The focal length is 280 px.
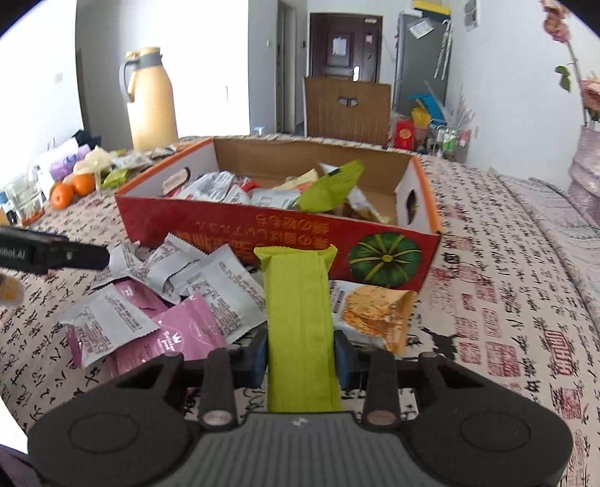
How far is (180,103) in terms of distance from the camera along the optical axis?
2513mm

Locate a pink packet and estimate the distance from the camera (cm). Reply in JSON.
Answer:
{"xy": [180, 333], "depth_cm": 17.1}

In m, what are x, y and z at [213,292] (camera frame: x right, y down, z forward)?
(-0.070, 0.018, 0.217)

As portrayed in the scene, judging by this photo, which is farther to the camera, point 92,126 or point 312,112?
point 92,126

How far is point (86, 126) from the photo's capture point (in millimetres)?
2858

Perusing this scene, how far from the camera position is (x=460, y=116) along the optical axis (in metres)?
1.735

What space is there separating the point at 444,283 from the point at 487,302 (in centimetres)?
5.1

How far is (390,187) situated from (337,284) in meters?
0.239

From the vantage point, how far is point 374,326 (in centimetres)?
19.5

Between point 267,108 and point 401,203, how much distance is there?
126.17 inches

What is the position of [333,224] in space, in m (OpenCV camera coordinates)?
(0.024, -0.035, 0.205)

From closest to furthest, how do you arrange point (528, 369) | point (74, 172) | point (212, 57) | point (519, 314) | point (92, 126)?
point (528, 369)
point (519, 314)
point (74, 172)
point (212, 57)
point (92, 126)

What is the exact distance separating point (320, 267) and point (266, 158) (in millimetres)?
324

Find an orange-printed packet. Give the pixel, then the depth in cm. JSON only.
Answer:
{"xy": [375, 311], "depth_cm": 20.6}

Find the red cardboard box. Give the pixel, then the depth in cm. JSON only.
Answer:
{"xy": [233, 225], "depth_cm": 23.0}

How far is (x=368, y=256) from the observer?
0.216m

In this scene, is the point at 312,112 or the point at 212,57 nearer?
the point at 312,112

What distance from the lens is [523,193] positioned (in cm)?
45.4

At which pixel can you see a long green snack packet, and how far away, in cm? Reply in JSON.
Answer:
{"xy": [298, 318], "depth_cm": 13.4}

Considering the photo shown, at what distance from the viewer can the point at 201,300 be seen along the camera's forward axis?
20.4cm

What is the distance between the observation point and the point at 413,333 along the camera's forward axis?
0.677 ft
